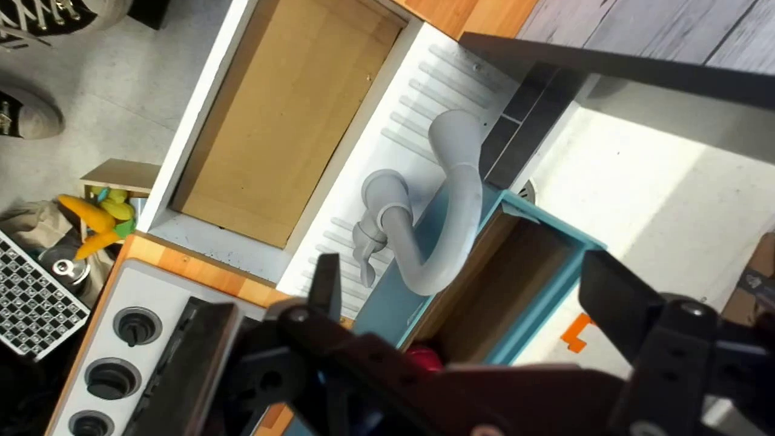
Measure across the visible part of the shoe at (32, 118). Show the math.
Real size ≈ 9.2 cm
Opposite edges: (32, 92), (32, 139)
Size in pixels = 139 − 92 = 47 px
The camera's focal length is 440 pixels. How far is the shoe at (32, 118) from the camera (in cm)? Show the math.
Distance from the camera = focal length × real size / size in pixels = 440 × 9.2 / 47 = 86.1 cm
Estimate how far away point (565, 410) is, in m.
0.08
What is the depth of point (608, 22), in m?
0.30
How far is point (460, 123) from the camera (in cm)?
29.9
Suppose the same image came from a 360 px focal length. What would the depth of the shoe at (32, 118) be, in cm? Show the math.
Distance from the camera = focal length × real size / size in pixels = 360 × 9.2 / 47 = 70.5 cm
